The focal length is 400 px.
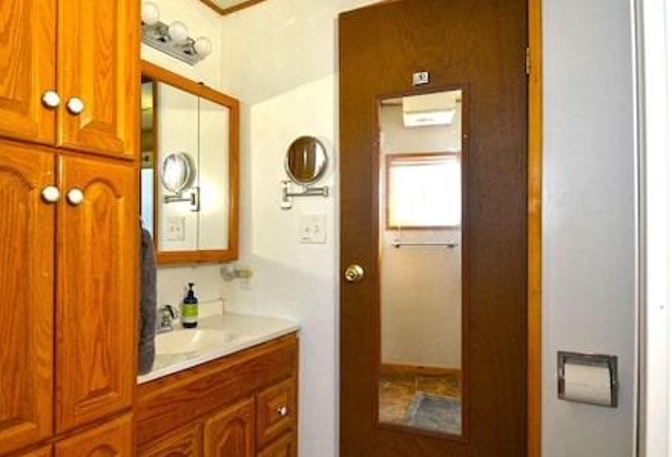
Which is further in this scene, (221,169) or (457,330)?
(221,169)

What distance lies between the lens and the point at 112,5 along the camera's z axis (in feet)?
3.24

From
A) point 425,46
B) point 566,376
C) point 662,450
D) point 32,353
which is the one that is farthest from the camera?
point 425,46

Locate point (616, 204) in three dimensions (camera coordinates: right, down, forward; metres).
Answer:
(0.93, -0.08, 1.45)

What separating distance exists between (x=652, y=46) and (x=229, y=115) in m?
1.85

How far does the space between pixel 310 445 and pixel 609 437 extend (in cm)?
119

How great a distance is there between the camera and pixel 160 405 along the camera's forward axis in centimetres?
119

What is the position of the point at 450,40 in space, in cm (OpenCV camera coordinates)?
(44, -75, 167)

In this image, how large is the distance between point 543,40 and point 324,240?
115cm

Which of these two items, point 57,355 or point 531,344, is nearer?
point 57,355

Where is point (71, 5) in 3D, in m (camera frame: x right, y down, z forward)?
(-0.63, -0.52, 0.89)

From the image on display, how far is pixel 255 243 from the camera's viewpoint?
82.1 inches

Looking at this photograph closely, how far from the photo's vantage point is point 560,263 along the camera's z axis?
1.50 metres

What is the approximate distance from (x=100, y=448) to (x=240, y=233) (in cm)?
129

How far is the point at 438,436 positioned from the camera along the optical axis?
1.64m

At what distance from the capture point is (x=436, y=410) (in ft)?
5.48

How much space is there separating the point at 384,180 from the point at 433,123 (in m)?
0.30

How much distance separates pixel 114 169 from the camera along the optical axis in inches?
38.8

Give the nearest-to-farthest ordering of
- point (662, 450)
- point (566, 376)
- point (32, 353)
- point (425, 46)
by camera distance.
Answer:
point (662, 450), point (32, 353), point (566, 376), point (425, 46)

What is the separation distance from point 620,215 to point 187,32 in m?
2.00

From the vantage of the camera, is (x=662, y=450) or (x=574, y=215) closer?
(x=662, y=450)

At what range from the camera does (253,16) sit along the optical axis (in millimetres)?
2112

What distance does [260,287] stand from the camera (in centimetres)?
206
